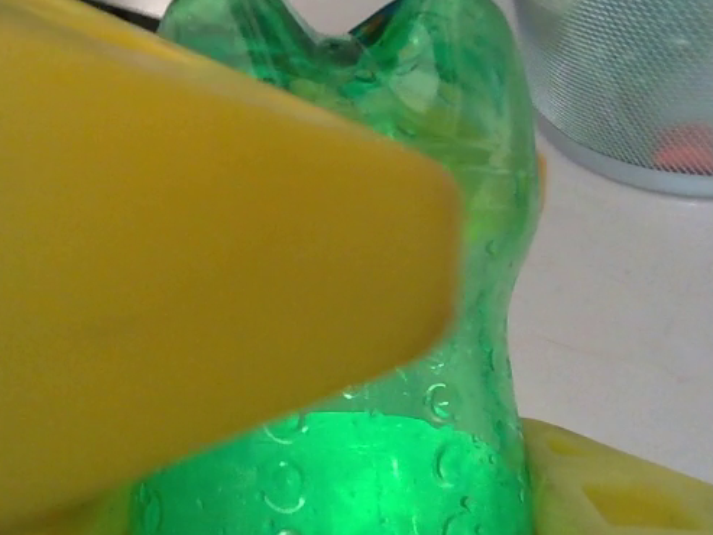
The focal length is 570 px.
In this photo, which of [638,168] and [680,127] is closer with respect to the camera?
[680,127]

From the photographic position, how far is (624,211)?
313mm

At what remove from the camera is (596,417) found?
25.7 centimetres

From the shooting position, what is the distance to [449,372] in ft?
0.23

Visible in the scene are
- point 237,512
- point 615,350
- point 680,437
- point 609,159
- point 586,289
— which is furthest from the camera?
point 609,159

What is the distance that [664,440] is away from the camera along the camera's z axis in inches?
9.61

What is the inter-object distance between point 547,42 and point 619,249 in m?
0.11

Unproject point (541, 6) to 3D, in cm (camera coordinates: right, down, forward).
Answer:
(8.7, -12.3, 26.7)

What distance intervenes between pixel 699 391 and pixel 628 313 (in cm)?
4.5

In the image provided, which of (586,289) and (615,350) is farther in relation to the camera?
(586,289)

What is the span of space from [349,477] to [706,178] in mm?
300

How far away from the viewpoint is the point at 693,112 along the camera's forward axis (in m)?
0.27

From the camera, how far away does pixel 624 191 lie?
1.052ft

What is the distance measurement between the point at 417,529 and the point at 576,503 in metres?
0.02

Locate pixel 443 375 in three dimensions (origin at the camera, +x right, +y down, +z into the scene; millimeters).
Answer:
(10, 13, 68)

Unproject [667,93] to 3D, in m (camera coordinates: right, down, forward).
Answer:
(0.142, -0.080, 0.264)

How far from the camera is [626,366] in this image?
0.27 metres

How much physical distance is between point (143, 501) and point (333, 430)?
0.02 m

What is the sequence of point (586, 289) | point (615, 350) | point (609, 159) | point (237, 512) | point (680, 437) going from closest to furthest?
1. point (237, 512)
2. point (680, 437)
3. point (615, 350)
4. point (586, 289)
5. point (609, 159)

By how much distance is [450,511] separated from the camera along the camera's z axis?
2.54 inches

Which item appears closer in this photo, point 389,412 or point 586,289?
point 389,412

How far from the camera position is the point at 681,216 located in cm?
30.2

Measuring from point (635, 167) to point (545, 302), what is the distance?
8.9 centimetres
